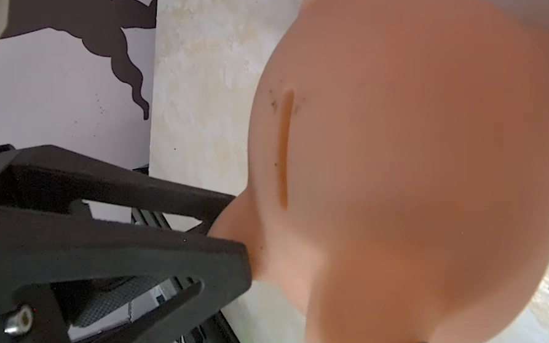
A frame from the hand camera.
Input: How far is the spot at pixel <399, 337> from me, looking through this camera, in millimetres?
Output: The depth is 98 millimetres.
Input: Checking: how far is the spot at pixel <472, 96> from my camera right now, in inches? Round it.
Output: That's 4 inches.
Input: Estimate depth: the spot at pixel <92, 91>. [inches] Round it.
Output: Looks like 20 inches.
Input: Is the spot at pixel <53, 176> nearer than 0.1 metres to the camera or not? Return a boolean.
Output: false
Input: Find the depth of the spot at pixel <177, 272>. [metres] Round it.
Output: It's 0.13 metres away.
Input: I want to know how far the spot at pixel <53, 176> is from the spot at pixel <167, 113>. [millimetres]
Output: Just about 328 millimetres.
